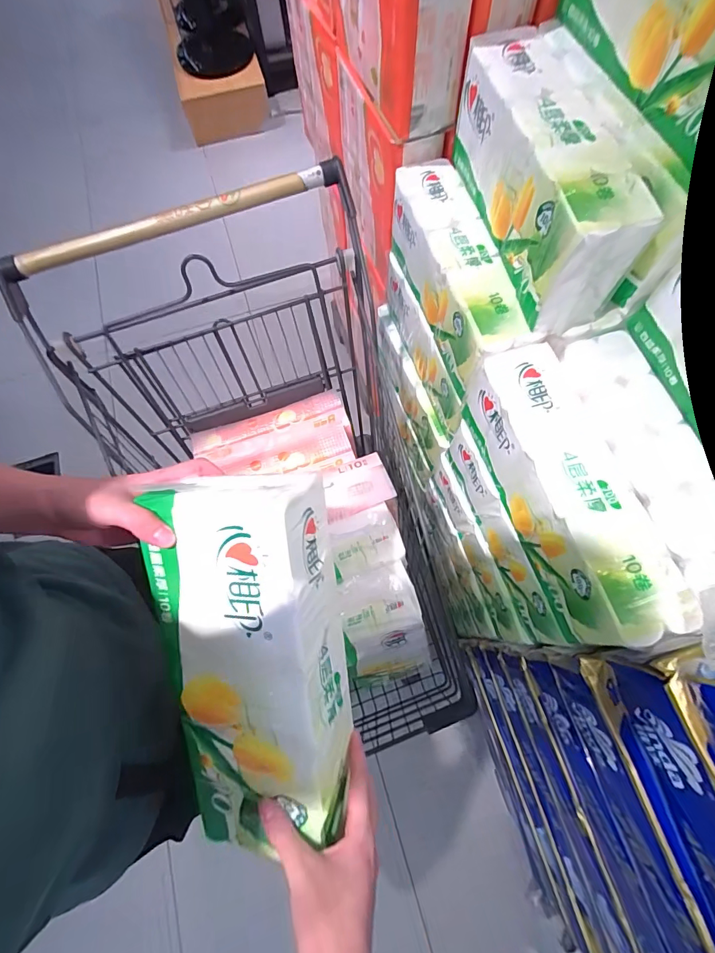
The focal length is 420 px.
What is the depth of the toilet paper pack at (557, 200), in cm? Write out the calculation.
Opposite edges: (475, 38), (601, 310)
Physical size ≈ 37.1 cm
Apparent size = sqrt((601 - 475)^2 + (310 - 38)^2) = 300 px
Depth = focal length * physical size / apparent size = 420 * 37.1 / 300 = 51.9 cm
